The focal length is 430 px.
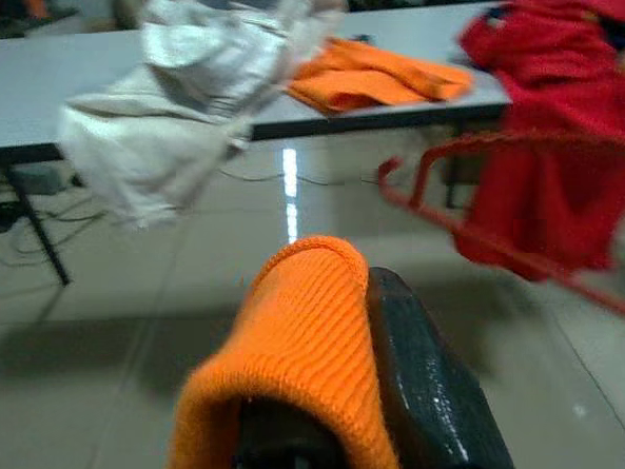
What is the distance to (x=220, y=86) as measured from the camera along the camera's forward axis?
1.506 ft

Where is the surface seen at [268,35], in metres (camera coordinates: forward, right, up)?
(0.472, -0.049, 0.220)

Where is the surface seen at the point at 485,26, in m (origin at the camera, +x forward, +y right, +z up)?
(0.574, 0.232, 0.279)

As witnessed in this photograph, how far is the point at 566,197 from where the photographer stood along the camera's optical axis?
541 millimetres

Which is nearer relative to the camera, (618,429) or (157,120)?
(157,120)

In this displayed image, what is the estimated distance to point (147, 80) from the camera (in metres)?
0.471

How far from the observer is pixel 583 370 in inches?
38.60

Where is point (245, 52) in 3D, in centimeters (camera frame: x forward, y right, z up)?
(45.4, -7.2, 19.3)

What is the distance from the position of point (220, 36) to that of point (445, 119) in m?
0.266

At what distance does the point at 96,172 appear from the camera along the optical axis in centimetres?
45.0

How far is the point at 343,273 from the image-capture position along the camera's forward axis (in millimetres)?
75

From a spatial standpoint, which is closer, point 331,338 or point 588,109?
point 331,338

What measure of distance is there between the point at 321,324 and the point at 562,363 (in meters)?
1.142

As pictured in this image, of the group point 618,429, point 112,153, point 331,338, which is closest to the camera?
point 331,338

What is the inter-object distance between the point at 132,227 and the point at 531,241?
0.514 meters

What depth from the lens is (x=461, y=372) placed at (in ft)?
0.204

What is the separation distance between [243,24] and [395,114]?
0.639 ft

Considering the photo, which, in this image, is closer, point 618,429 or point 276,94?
point 276,94

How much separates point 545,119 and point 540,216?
133mm

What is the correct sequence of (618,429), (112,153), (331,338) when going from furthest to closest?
(618,429) → (112,153) → (331,338)

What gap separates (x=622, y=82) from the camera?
461 millimetres

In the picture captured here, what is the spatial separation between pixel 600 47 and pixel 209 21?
1.482ft

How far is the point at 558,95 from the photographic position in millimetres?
480
